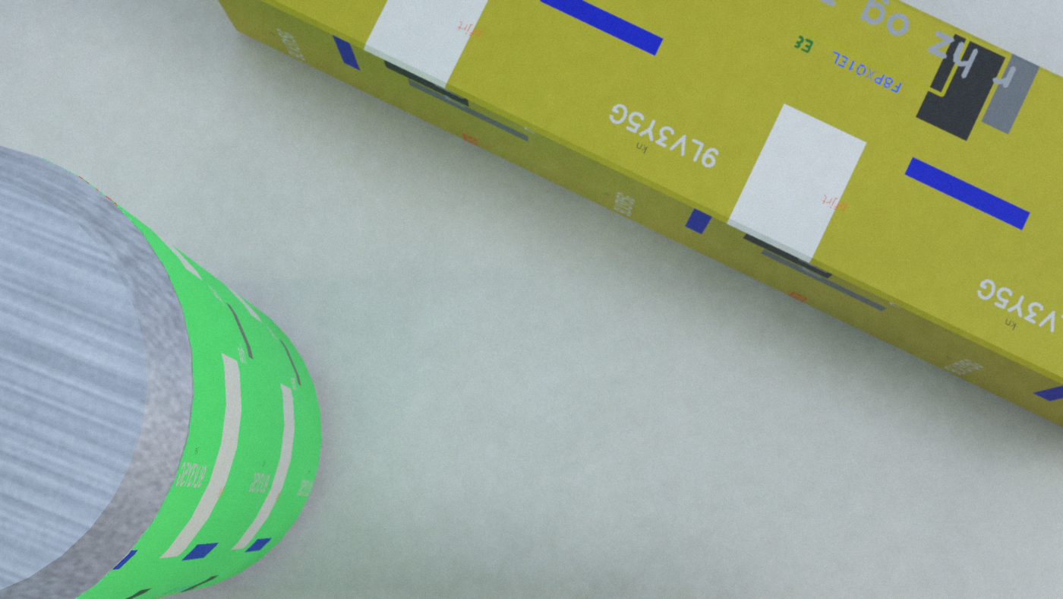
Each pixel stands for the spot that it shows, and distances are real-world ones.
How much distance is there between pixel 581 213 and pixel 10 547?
15.8 centimetres

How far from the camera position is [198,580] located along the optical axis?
283 millimetres

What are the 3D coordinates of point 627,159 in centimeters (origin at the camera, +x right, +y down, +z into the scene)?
(1.5, -2.2, 29.9)

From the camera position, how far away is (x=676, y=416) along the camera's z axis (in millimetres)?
333

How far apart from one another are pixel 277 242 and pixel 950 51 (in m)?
0.119

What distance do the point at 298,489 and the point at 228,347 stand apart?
7.9 cm

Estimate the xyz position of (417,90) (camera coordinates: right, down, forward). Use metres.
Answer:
(-0.018, -0.034, 0.313)

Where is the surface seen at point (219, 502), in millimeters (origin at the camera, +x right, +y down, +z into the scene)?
(-39, 25, 239)

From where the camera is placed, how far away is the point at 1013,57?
0.301 metres

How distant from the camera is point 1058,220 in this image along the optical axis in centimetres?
29.8

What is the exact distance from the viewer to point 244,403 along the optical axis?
0.787 feet

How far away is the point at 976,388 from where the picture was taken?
33.4 cm

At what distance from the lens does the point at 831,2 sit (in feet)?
0.990

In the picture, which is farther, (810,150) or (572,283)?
(572,283)

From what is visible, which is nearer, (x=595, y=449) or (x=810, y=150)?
(x=810, y=150)

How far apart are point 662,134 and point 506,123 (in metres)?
0.025

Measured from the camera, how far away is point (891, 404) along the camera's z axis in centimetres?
33.3

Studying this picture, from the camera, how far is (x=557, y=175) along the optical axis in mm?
329

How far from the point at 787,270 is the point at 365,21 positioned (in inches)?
3.10

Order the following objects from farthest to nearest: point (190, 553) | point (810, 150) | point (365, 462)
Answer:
point (365, 462) → point (810, 150) → point (190, 553)

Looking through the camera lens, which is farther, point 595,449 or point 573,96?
point 595,449

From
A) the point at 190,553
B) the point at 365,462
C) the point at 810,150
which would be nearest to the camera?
the point at 190,553
